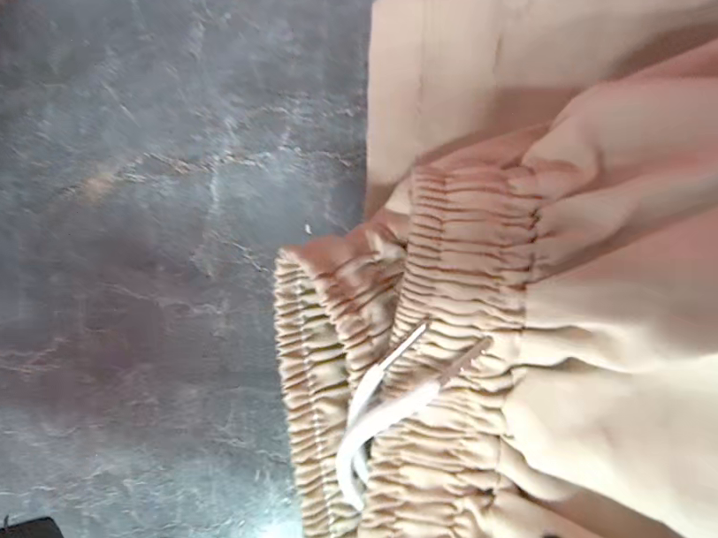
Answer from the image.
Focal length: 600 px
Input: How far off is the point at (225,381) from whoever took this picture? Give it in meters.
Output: 0.260 m.
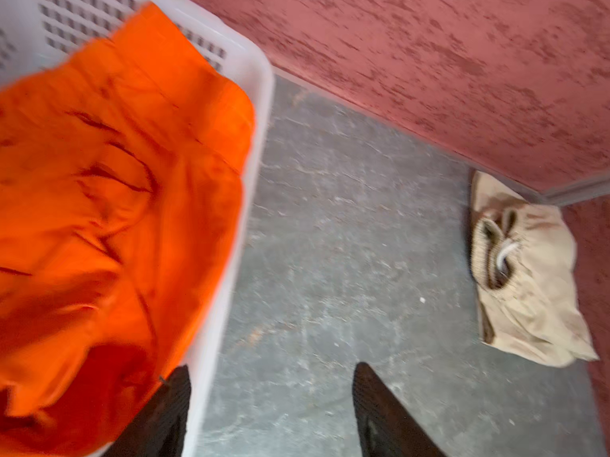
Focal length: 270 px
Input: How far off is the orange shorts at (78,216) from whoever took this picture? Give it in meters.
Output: 0.194 m.
